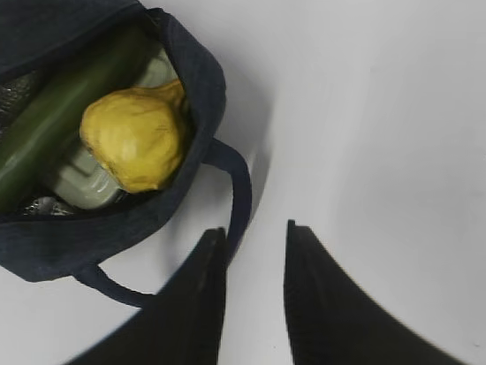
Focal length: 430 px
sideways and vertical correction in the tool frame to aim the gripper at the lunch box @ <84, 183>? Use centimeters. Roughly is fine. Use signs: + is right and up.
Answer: -12, -7
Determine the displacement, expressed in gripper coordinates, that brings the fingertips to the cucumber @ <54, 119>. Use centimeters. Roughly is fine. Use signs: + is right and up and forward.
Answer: -13, -2, 19
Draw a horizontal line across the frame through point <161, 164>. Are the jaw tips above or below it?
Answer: below
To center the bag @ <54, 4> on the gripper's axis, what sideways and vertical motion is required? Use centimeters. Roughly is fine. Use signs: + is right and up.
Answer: -12, 5
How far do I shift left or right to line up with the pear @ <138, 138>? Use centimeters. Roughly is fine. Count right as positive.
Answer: -7
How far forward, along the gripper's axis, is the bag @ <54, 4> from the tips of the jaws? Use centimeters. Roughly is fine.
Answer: 20
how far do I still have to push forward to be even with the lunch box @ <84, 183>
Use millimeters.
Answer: 188
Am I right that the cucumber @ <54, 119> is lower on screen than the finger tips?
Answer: no
